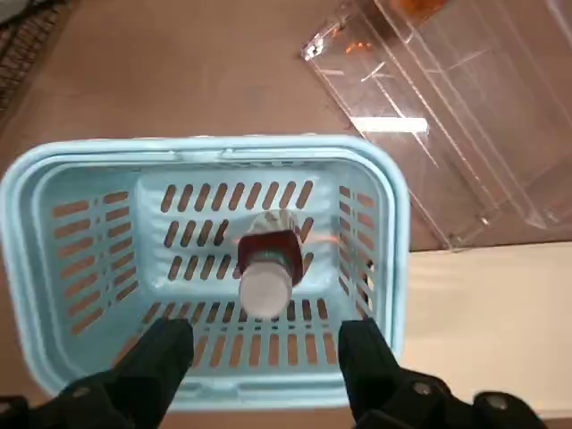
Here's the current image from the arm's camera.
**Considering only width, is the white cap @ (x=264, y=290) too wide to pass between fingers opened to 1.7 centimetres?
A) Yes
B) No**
A)

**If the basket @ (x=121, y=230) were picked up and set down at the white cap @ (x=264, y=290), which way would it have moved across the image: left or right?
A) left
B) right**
B)

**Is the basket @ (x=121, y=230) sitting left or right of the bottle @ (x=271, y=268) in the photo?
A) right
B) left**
B)

